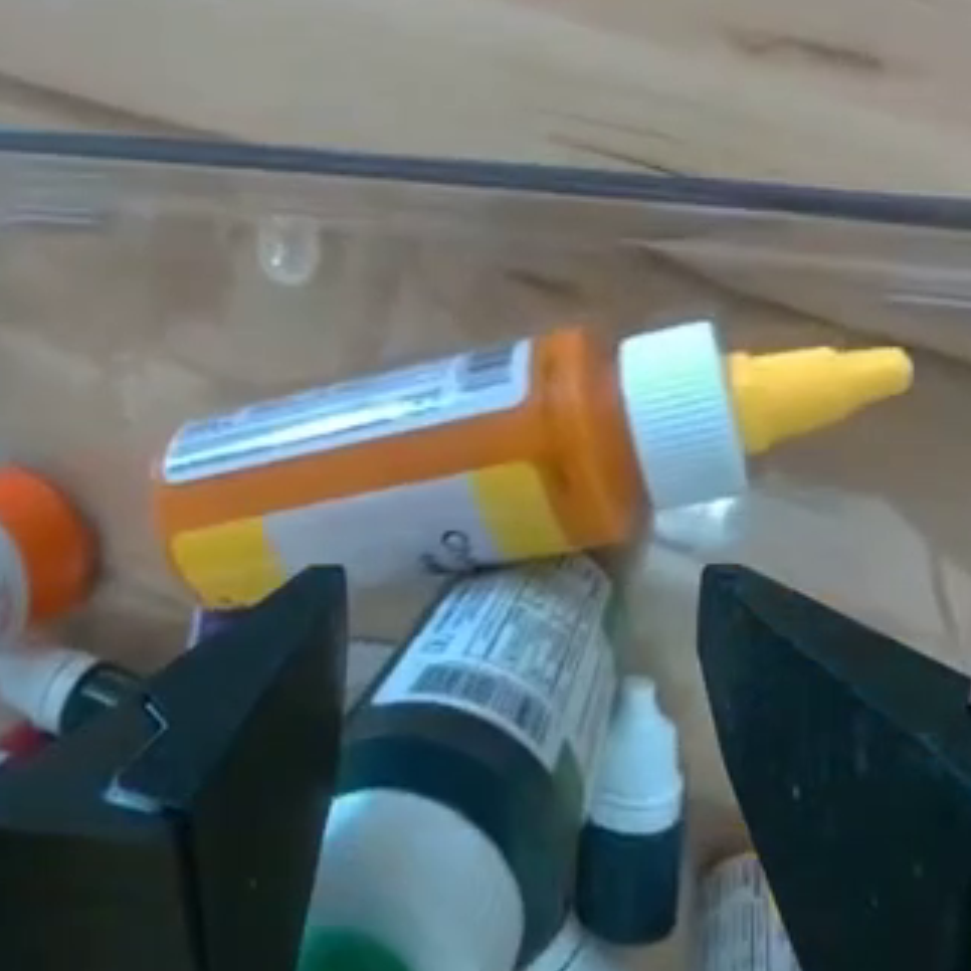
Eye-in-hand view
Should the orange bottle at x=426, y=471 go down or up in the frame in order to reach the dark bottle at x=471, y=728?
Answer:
down
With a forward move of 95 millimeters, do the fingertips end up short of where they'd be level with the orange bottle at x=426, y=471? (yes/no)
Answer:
no
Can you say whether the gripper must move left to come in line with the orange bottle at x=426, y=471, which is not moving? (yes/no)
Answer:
yes
